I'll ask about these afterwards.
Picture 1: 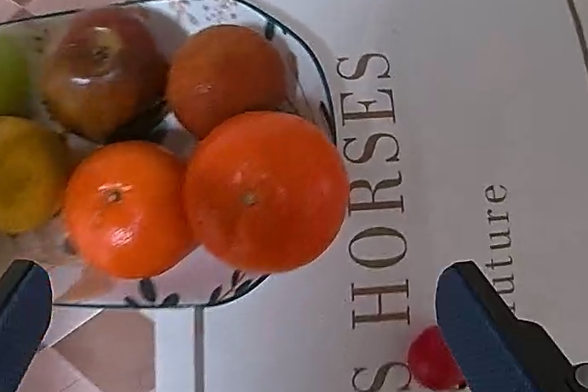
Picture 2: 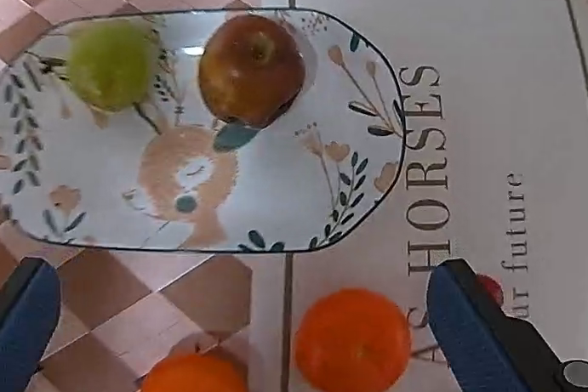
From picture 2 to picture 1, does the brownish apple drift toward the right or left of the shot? Left.
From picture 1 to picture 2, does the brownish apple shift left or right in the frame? Right.
